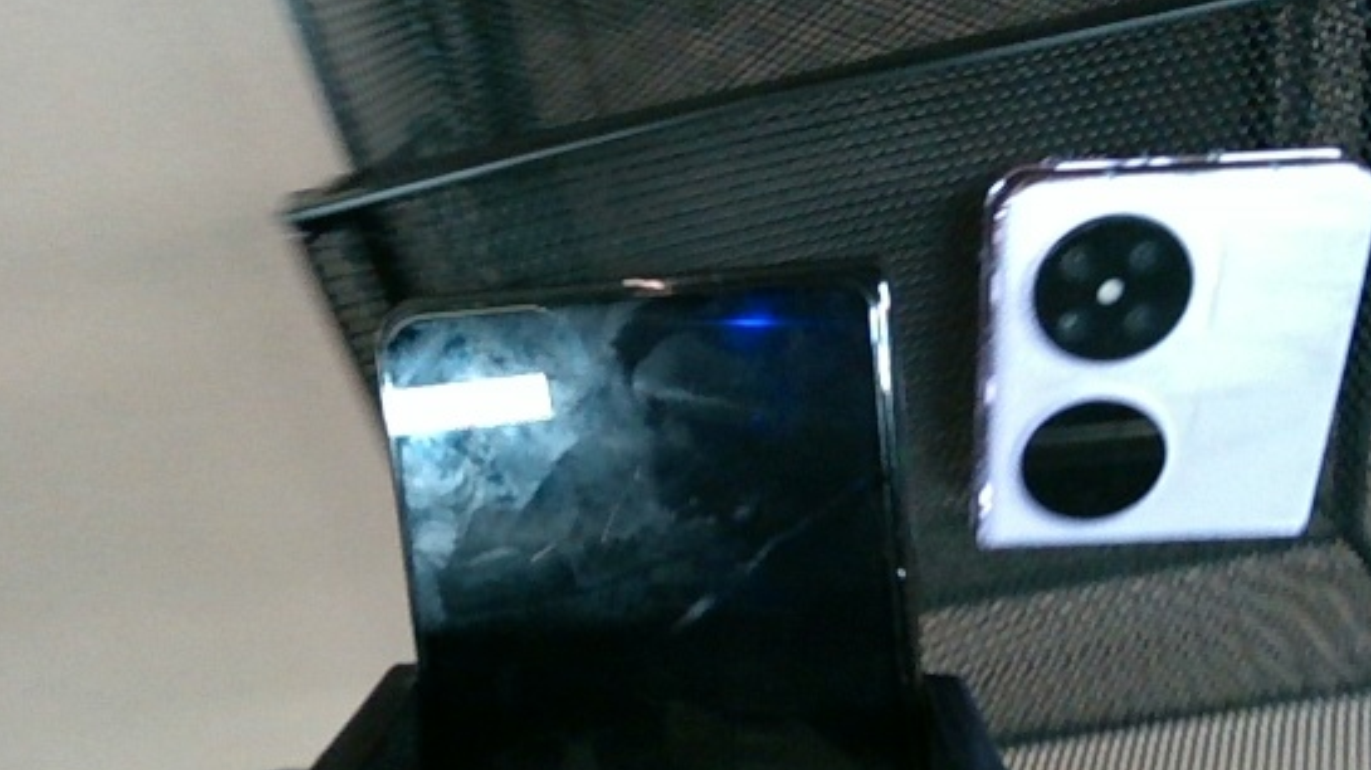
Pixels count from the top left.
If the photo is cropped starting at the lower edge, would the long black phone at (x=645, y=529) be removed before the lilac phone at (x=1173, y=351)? yes
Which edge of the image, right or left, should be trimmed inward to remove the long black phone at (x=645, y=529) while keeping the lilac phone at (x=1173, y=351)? left
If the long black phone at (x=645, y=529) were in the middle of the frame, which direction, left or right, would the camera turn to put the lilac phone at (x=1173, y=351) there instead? right
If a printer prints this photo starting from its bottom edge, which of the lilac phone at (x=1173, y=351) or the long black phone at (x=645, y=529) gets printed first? the long black phone
